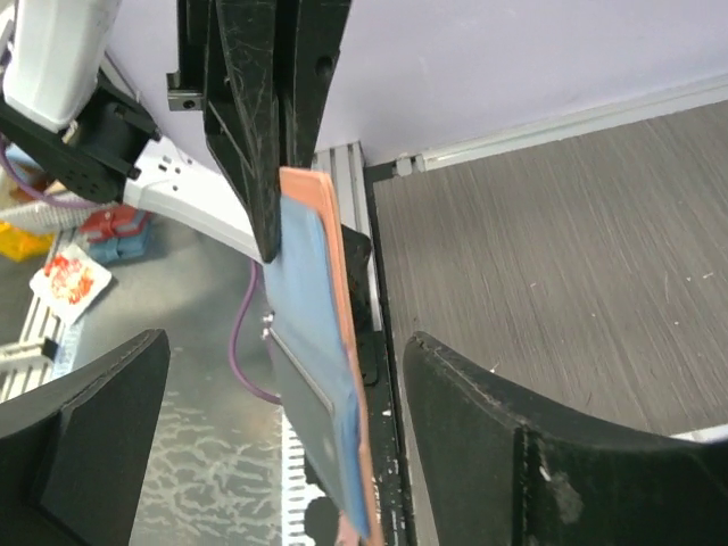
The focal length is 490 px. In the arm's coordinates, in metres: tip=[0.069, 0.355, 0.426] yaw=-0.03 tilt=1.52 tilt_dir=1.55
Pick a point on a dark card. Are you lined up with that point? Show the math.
Dark card: pixel (307, 424)
Spot straight below the gripper: (325, 404)
Error right in the picture: about -0.019 m
Error up in the picture: about 0.008 m (as if seen from straight overhead; perspective puts the point's pixel below the landing spot)
Picture right, in the arm's axes = (cos(yaw), sin(yaw)) = (cos(-0.03), sin(-0.03)) = (1.000, -0.030)
Picture up, in the arm's axes = (-sin(yaw), cos(yaw)) = (0.030, 1.000)
Move = error right * picture right + error up * picture up = -0.019 * (1.000, -0.030) + 0.008 * (0.030, 1.000) = (-0.019, 0.009) m
Target = tip + move = (0.069, 0.355) + (-0.019, 0.009) = (0.050, 0.364) m
Length of the move = sqrt((-0.019)^2 + 0.009^2) = 0.021 m
Lined up (within 0.02 m)? 0.021 >= 0.02, so no
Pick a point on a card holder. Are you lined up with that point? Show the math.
Card holder: pixel (323, 330)
Spot straight below the gripper: (325, 404)
Error right in the picture: about 0.006 m
Error up in the picture: about 0.018 m
Picture right, in the arm's axes = (cos(yaw), sin(yaw)) = (cos(-0.03), sin(-0.03)) = (1.000, -0.030)
Picture up, in the arm's axes = (-sin(yaw), cos(yaw)) = (0.030, 1.000)
Move = error right * picture right + error up * picture up = 0.006 * (1.000, -0.030) + 0.018 * (0.030, 1.000) = (0.007, 0.018) m
Target = tip + move = (0.069, 0.355) + (0.007, 0.018) = (0.076, 0.373) m
Length of the move = sqrt(0.007^2 + 0.018^2) = 0.019 m
Lined up (within 0.02 m)? 0.019 < 0.02, so yes
